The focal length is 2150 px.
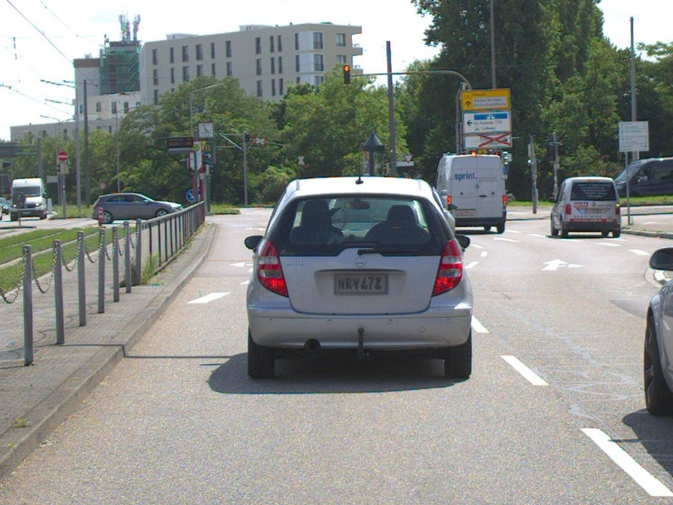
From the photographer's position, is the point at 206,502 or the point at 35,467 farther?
the point at 35,467

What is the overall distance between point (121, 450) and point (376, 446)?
1454 millimetres

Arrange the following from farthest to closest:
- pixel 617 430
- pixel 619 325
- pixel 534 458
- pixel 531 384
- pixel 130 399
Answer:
pixel 619 325, pixel 531 384, pixel 130 399, pixel 617 430, pixel 534 458

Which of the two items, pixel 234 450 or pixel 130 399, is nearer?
pixel 234 450

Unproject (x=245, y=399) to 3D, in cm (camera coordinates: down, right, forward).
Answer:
(102, -64, 1511)

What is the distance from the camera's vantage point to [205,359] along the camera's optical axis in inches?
731

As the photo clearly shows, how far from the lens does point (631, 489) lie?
10712 millimetres

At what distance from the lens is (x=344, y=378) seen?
1679 centimetres

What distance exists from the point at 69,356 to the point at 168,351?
2.17 meters

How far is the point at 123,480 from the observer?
10998 millimetres

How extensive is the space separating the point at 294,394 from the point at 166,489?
16.6 feet

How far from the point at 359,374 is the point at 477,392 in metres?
1.66

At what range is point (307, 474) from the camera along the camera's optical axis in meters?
11.2

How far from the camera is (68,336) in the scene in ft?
65.1

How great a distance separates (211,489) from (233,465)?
0.94 m

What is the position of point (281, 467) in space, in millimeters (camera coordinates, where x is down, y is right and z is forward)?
(1133, -289, 11435)

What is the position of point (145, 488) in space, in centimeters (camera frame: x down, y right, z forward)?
(115, -94, 1061)

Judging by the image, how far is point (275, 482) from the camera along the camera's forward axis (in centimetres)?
1101

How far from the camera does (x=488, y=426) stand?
13.5 metres

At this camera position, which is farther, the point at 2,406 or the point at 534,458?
the point at 2,406

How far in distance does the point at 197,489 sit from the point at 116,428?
2.65m

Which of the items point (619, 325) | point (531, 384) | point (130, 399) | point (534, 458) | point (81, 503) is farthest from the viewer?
point (619, 325)

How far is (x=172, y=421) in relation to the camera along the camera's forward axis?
13.6 metres
